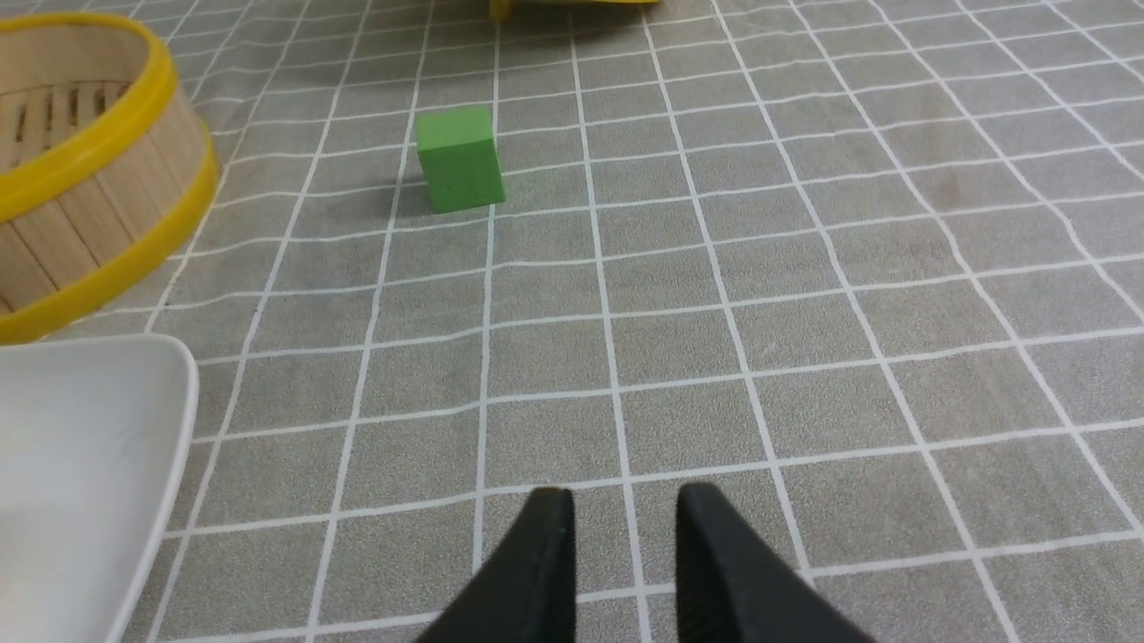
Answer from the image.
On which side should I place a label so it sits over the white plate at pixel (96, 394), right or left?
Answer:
Left.
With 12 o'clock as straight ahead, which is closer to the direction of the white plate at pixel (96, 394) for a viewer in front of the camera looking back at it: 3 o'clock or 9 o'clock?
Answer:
3 o'clock.
